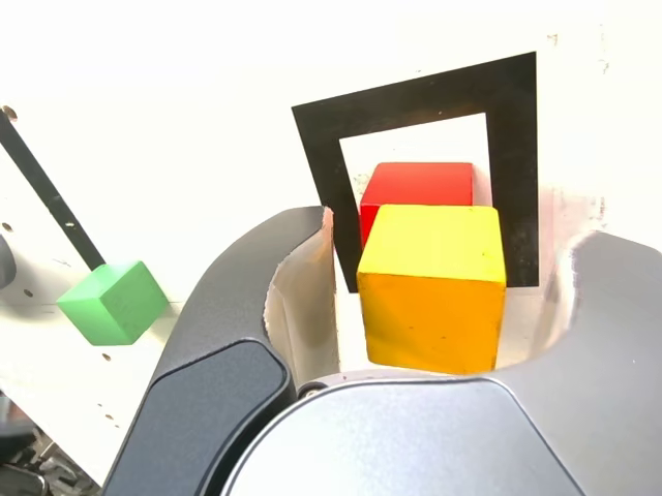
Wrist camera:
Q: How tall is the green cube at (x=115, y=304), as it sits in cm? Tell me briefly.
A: I'd say 4 cm.
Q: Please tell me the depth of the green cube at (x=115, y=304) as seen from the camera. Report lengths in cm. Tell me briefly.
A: It's 24 cm away.
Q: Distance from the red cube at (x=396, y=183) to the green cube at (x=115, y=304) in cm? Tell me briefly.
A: About 19 cm.
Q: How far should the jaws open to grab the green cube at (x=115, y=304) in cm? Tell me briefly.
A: It's about 6 cm across.
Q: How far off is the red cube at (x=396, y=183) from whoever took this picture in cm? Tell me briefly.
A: Roughly 16 cm from the viewpoint.
